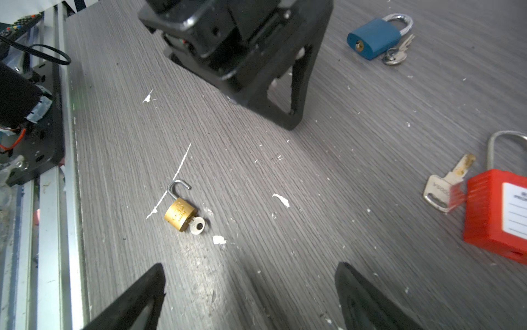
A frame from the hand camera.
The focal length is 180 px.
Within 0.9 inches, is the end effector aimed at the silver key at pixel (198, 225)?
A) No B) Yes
A

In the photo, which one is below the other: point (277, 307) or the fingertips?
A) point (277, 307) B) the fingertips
A

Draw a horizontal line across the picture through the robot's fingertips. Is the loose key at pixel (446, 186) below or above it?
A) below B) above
B

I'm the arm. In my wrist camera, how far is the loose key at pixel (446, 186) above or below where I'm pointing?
up 0.5 inches

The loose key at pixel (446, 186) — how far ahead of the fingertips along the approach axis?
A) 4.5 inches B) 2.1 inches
B

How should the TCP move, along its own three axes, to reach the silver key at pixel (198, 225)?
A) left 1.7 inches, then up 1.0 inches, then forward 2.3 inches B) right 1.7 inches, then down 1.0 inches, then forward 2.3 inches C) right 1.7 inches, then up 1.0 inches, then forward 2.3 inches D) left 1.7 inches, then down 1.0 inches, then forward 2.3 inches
D

